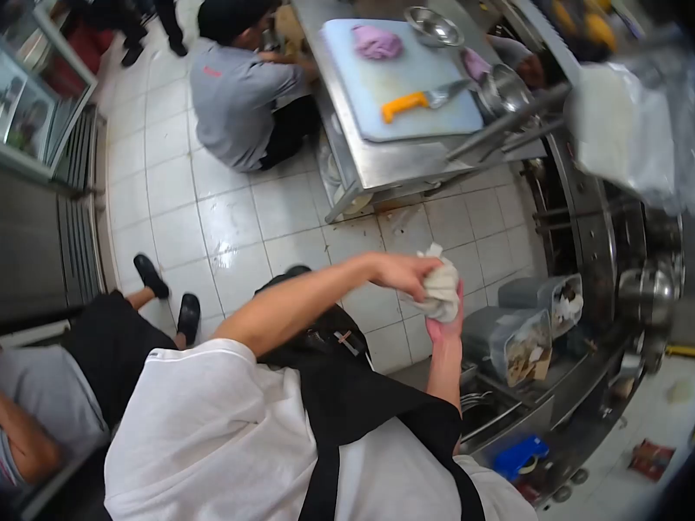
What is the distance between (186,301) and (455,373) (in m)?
1.262

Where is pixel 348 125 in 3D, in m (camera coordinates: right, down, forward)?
(0.004, -0.293, 0.534)

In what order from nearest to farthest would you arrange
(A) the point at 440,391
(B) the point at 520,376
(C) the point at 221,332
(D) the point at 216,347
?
1. (D) the point at 216,347
2. (C) the point at 221,332
3. (A) the point at 440,391
4. (B) the point at 520,376

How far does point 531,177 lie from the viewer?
1515mm

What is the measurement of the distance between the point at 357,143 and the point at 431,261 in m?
0.294

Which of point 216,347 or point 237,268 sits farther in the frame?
point 237,268

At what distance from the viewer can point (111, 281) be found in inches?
42.68

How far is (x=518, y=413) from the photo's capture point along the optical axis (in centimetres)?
106.9

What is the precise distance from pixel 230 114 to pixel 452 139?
1.259 meters

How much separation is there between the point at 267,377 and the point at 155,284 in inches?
44.68

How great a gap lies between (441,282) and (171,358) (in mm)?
415

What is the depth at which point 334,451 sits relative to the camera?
7.39 inches

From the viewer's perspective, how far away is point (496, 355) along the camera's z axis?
3.506 ft

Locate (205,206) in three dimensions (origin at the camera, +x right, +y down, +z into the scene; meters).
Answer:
(-0.745, -0.283, 1.247)

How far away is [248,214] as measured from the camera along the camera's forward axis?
1290 millimetres

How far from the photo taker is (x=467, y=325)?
4.756ft

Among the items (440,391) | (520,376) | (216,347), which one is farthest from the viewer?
(520,376)

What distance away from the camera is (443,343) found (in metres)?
0.464

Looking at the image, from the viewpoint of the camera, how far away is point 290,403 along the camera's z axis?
249 mm

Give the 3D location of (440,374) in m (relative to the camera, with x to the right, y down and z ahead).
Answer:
(0.173, 0.211, 0.444)

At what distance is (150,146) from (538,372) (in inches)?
97.76

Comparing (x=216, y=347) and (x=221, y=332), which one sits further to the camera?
(x=221, y=332)

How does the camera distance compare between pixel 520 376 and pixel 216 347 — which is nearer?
pixel 216 347
